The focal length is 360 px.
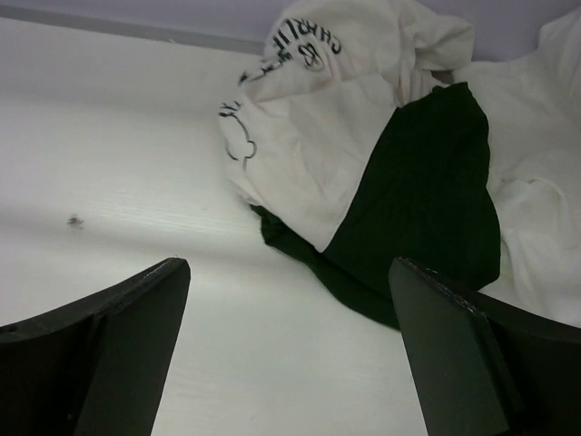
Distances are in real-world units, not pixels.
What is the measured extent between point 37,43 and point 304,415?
1.818 ft

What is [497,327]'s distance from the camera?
0.074 meters

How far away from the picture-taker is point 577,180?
35.2cm

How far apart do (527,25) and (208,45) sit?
0.380 meters

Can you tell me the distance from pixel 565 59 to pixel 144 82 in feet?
1.545

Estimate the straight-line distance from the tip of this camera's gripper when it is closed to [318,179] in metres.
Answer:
0.196

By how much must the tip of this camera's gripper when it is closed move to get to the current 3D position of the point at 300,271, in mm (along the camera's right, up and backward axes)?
(13, -35, -219)

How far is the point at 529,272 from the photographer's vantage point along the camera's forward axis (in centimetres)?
33.0

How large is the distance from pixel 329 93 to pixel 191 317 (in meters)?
0.265

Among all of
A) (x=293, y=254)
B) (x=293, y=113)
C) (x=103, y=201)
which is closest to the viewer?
(x=293, y=113)

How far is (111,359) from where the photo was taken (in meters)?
0.088

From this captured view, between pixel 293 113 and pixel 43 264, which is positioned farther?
pixel 43 264

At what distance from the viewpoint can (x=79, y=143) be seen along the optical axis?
1.366 ft

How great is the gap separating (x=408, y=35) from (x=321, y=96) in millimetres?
154

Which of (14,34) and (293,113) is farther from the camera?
(14,34)

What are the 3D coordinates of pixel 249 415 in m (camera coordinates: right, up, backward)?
(-0.035, -0.181, -0.324)

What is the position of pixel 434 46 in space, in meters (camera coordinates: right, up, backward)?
(0.179, 0.206, -0.431)

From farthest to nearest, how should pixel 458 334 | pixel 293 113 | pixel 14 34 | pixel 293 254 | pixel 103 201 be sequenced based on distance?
pixel 14 34
pixel 103 201
pixel 293 254
pixel 293 113
pixel 458 334

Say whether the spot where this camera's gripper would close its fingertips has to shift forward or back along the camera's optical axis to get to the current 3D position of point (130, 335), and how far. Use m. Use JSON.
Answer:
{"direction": "back", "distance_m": 0.051}

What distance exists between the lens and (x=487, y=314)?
0.270ft

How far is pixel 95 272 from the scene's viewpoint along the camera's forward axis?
14.41 inches

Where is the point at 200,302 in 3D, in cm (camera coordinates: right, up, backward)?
(-8.7, -8.6, -35.7)

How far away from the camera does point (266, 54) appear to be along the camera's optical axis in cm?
40.9

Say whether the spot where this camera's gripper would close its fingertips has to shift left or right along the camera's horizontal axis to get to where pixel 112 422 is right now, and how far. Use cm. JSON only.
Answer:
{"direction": "left", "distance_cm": 4.4}

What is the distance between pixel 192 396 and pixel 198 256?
13.2cm

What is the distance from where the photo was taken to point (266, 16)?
0.444 metres
